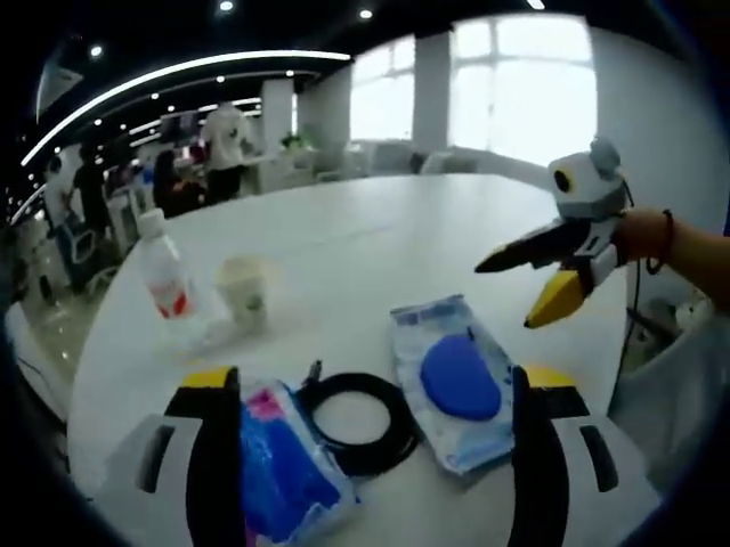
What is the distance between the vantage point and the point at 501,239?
1.782 feet

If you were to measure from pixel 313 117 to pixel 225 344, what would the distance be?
6.170 m

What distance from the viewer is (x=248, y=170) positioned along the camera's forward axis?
8.478 ft

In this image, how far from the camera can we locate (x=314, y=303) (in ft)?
1.082

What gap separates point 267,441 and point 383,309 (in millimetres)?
224

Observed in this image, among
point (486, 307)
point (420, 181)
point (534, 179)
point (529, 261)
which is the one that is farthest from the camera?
point (534, 179)

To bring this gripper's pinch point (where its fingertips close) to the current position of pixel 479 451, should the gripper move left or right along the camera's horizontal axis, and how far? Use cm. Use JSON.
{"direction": "right", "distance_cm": 8.6}

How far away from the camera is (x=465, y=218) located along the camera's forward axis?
0.675 m

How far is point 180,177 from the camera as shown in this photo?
164.1 cm

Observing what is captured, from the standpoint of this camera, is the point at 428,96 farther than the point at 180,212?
Yes

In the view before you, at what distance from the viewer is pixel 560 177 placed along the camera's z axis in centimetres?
16.8

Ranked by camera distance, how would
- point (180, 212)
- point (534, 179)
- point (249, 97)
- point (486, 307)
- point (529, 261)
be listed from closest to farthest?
1. point (529, 261)
2. point (486, 307)
3. point (180, 212)
4. point (534, 179)
5. point (249, 97)

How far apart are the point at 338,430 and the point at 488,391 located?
14.7cm

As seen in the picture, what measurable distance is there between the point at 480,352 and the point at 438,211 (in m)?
0.541

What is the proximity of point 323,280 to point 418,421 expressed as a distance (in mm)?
263

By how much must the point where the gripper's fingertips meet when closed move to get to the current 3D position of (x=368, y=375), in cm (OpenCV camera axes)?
(-0.3, 5.6, 9.7)

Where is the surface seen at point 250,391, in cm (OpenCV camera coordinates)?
(-11.0, 11.0, 17.3)

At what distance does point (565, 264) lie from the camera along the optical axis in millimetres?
131

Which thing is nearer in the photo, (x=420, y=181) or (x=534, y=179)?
(x=420, y=181)

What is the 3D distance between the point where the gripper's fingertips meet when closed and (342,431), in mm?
109

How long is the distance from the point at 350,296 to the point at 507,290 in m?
0.256

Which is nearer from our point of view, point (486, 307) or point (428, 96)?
point (486, 307)

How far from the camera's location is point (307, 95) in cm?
495.4

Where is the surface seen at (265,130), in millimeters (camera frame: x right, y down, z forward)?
(-2373, -2942, 4253)

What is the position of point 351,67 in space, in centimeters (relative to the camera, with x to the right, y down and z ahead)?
(-43.8, -374.4, 341.6)

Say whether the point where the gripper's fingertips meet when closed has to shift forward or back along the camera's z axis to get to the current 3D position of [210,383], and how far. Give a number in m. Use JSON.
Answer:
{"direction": "back", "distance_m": 0.055}

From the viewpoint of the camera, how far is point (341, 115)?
4.085 meters
